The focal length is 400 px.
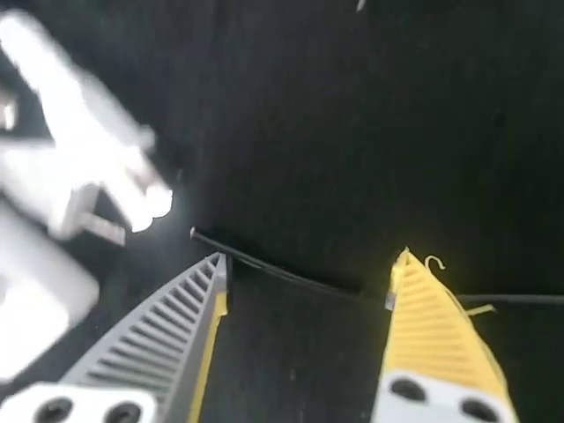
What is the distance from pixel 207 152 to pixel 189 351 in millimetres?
51

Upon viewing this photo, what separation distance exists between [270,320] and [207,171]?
5.0cm

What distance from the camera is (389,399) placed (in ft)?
0.231

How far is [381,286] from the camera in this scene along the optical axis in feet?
0.398

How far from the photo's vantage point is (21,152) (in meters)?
0.095

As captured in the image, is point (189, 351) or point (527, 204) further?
point (527, 204)

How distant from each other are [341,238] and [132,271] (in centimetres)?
6.2

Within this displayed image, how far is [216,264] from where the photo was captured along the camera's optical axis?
0.118 meters

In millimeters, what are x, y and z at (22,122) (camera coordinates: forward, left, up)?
(104, 65, 22)

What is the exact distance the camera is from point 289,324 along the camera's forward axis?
126mm

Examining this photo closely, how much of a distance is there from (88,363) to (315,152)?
0.073 m

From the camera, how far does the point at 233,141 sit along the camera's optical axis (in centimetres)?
10.8

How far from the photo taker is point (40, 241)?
11.0cm

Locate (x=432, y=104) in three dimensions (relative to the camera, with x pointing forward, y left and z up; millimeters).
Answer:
(107, -43, 27)

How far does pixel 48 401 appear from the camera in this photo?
0.226 feet

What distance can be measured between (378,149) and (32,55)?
0.087m

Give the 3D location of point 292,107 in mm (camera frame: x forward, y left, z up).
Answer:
(106, -5, 26)

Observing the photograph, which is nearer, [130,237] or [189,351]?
[189,351]

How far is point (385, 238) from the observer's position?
11.7 centimetres

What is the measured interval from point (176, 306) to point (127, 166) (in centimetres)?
3.6

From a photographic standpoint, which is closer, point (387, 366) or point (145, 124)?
point (387, 366)
